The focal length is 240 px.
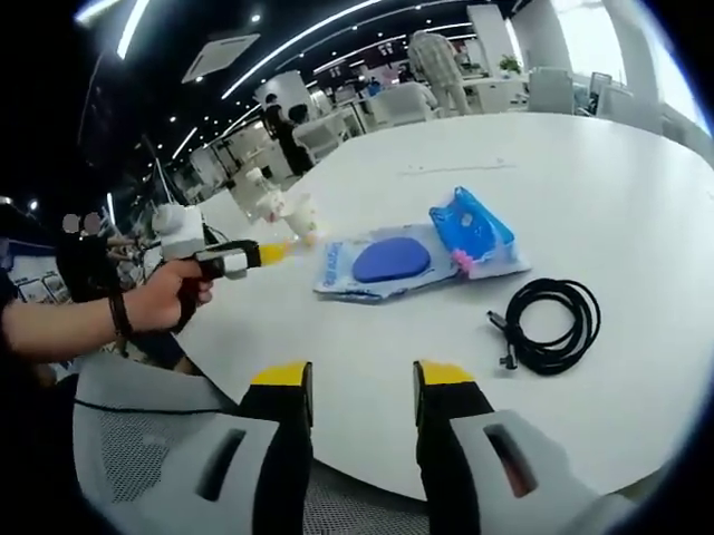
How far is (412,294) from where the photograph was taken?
0.921 feet

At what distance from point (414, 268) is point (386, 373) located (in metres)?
0.138

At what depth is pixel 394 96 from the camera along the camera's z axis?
1.909 metres

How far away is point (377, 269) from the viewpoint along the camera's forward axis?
320mm

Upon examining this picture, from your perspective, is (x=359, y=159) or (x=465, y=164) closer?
(x=465, y=164)

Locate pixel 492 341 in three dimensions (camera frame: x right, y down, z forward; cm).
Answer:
(12.9, 7.7, 19.8)

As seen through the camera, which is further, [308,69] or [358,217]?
[308,69]

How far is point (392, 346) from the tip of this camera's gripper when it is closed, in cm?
12.0

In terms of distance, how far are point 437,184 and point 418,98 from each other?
2009 millimetres

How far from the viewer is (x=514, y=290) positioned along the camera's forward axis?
0.735 feet

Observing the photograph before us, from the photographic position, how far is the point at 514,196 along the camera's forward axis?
335 millimetres

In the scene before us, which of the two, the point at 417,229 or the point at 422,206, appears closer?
the point at 417,229

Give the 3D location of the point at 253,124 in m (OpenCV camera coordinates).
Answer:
(-2.666, -3.476, 4.667)

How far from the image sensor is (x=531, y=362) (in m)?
0.160

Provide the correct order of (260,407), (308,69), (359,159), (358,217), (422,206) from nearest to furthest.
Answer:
(260,407)
(422,206)
(358,217)
(359,159)
(308,69)

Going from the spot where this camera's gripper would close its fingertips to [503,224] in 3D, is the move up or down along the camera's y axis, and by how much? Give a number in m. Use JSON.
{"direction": "up", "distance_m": 0.099}

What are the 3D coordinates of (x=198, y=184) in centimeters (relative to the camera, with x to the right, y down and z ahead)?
(-413.7, -202.1, 468.9)

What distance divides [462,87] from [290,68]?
14.727 ft

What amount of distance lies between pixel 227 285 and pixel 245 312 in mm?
152

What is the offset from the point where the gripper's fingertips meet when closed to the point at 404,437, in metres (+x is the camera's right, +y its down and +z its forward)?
(0.027, 0.098, 0.037)

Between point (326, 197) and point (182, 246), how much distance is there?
0.429 meters

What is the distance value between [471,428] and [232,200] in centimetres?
231.4

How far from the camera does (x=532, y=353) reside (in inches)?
6.37

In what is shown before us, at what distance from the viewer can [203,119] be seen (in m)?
3.951

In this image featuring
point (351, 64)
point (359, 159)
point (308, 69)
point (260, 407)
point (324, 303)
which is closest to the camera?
point (260, 407)

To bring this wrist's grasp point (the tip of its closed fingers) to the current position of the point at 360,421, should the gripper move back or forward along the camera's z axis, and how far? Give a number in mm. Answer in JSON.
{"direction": "forward", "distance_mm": 62}

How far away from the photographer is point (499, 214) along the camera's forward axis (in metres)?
0.320
